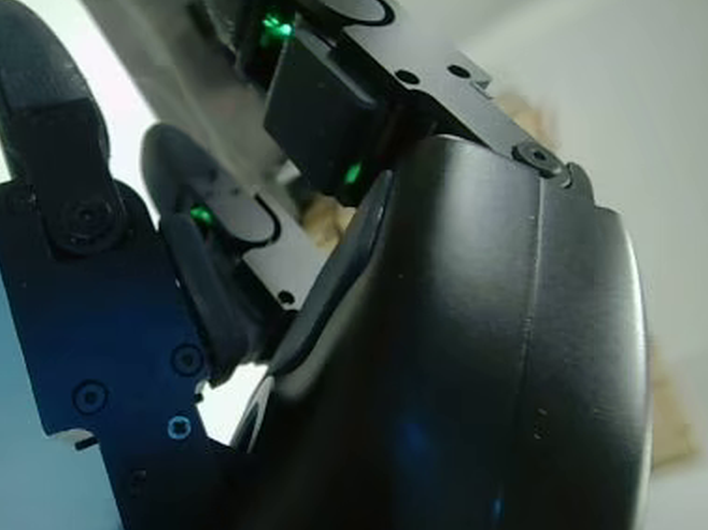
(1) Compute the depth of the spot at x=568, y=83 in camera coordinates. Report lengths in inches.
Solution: 140.4 in
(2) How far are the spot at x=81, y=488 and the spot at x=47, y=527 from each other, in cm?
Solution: 3.0 cm
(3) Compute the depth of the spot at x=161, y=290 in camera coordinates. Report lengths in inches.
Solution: 2.9 in
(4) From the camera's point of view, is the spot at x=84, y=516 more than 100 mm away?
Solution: yes
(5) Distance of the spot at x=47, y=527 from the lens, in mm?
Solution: 258 mm
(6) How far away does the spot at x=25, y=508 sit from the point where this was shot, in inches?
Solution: 9.9 in
